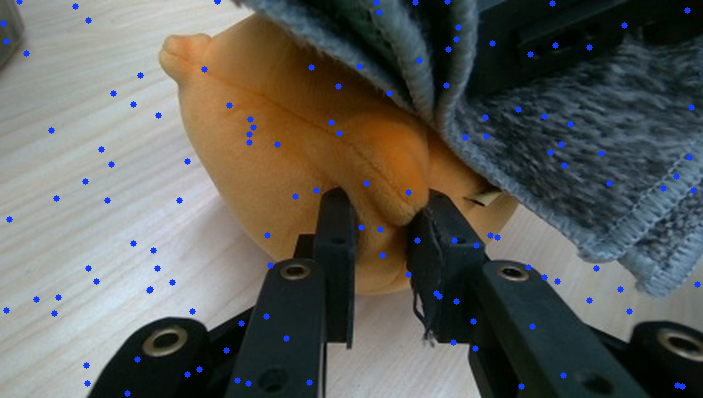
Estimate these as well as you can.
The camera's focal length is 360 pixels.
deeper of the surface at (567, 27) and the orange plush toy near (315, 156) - The orange plush toy near (315, 156)
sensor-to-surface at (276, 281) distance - 69mm
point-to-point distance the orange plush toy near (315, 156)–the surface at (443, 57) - 40mm
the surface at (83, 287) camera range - 144mm
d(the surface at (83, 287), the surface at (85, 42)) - 164mm
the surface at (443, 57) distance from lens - 81mm
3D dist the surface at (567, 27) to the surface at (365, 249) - 66mm
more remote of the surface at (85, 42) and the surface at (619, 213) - The surface at (85, 42)
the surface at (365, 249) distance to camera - 95mm
